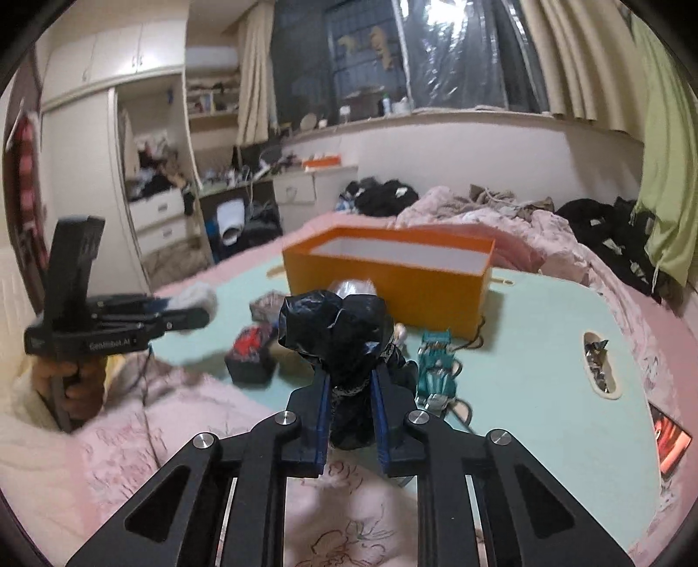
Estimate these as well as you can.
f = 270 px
Q: Nearer to camera: the spot at pixel (282, 146), or the spot at pixel (353, 372)?
A: spot at pixel (353, 372)
Q: Tell me the distance between the camera and the spot at pixel (147, 249). Use meters. Number only.
A: 1.42
Q: Compare the depth of the spot at pixel (204, 119) and the spot at pixel (539, 117). Which is farther?
A: spot at pixel (204, 119)
Q: Check whether the spot at pixel (230, 129) lies at a greater depth than the spot at pixel (559, 284).
A: Yes.
